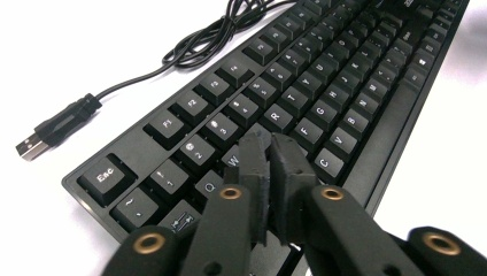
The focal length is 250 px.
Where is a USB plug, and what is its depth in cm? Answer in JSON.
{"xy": [61, 125], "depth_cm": 13.4}
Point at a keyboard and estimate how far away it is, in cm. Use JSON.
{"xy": [325, 81], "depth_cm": 17.1}
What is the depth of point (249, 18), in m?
0.212
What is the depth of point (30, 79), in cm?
15.7
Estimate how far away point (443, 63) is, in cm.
23.6
